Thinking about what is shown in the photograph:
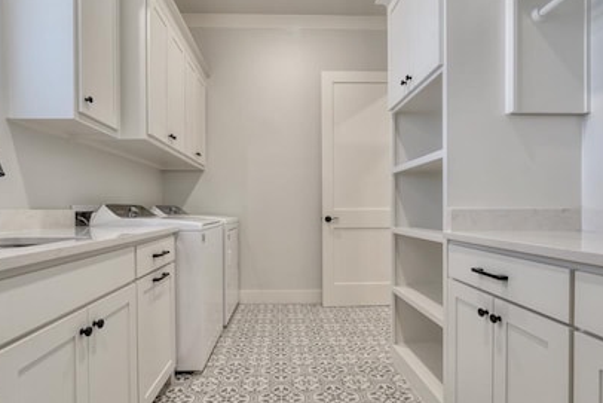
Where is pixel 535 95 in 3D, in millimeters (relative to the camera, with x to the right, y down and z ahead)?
(896, -401, 1448)

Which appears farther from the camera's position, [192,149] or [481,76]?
[192,149]

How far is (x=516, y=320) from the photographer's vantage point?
104 cm

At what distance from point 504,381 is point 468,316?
255mm

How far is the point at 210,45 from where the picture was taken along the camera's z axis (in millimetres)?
3508

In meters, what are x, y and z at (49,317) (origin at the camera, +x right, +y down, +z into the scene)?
(-0.60, 0.28, 0.82)

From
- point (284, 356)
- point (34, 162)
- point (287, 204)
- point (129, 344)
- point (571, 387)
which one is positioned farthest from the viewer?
point (287, 204)

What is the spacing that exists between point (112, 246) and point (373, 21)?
3.30m

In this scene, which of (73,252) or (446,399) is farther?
(446,399)

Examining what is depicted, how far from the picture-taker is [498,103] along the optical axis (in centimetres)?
147

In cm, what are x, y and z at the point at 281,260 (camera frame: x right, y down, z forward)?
(-21, 59, 350)

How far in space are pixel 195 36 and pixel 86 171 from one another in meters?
2.02

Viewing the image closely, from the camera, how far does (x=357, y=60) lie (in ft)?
11.7

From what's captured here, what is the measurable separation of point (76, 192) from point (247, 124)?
1.85m

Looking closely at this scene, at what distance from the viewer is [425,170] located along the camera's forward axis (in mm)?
2021

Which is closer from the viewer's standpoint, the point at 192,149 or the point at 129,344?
the point at 129,344

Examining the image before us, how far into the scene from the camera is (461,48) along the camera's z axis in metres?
1.48

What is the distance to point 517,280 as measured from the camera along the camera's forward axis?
1046 millimetres

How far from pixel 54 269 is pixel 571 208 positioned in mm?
1778

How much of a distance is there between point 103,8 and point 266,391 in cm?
207

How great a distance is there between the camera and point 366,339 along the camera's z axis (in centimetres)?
251

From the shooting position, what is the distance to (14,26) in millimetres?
1513

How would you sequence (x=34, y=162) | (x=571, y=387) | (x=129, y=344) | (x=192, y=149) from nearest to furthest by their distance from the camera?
(x=571, y=387) → (x=129, y=344) → (x=34, y=162) → (x=192, y=149)
